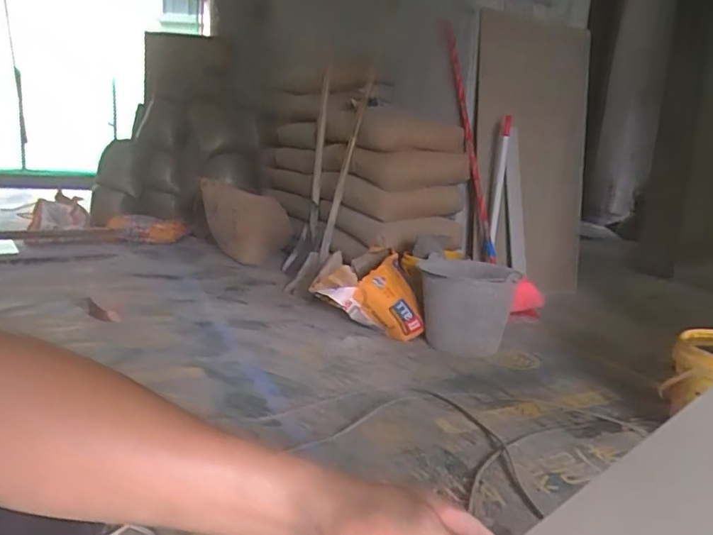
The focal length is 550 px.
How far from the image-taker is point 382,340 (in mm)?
1713

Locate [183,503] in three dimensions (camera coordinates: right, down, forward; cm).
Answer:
(-9.8, 13.4, 30.9)

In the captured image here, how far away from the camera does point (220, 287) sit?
2.237m

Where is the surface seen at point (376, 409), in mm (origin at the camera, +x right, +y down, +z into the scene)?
(46, 326, 1257)

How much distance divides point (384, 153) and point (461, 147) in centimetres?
33.8

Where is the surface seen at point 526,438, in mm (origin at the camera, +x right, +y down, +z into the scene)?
(369, 369, 1180)

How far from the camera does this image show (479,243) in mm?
2121

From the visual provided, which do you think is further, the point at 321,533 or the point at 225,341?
the point at 225,341

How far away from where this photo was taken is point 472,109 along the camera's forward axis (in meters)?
2.029

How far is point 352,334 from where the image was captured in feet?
5.869

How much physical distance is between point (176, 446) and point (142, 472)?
22 millimetres

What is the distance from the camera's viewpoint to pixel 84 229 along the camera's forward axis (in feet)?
8.684

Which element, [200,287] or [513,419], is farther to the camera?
[200,287]

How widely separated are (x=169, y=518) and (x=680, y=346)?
3.762 feet

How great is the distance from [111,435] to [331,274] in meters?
1.414

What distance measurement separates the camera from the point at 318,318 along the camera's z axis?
191.2cm

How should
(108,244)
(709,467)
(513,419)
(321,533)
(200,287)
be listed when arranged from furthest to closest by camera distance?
(108,244)
(200,287)
(513,419)
(709,467)
(321,533)

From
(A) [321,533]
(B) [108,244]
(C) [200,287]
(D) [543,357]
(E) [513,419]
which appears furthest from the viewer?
(B) [108,244]

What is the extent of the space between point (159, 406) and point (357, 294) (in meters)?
1.365

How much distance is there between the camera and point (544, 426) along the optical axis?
4.084 feet

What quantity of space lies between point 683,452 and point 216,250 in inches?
96.16

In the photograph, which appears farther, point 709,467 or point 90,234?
point 90,234

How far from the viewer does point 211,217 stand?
2.664 m
